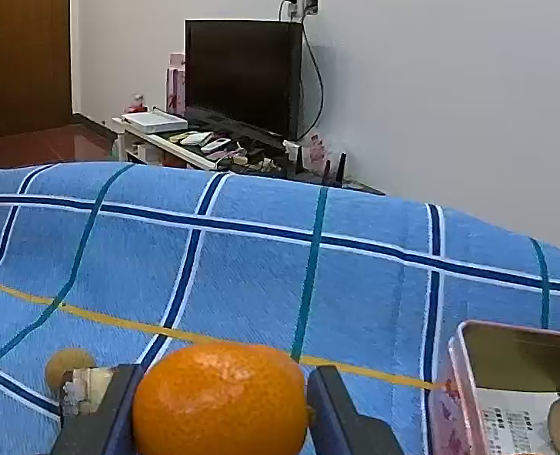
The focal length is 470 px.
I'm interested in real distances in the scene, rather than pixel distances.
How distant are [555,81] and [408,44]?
511mm

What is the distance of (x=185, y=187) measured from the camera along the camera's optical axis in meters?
0.334

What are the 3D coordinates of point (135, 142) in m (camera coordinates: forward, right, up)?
(2.334, -0.740, 0.448)

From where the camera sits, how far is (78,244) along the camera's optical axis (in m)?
0.310

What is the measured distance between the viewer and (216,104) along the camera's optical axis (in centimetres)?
206.7

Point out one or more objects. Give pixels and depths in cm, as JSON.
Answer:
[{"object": "orange", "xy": [220, 417], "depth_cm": 9.0}, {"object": "tin", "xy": [465, 366], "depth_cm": 19.4}]

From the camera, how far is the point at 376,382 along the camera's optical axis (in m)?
0.247

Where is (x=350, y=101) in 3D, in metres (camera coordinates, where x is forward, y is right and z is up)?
(1.653, 0.259, 0.453)

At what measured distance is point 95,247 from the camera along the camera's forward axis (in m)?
0.307

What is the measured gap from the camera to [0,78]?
359.8 cm

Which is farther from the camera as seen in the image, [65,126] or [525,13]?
[65,126]

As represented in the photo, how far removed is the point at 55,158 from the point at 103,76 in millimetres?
789

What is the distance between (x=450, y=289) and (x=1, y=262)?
1.045 ft

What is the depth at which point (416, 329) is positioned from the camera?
0.272 meters

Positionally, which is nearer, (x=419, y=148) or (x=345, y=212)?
(x=345, y=212)

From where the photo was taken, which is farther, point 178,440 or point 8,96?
point 8,96

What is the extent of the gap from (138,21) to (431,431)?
3.198 meters

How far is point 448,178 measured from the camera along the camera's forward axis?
1403mm
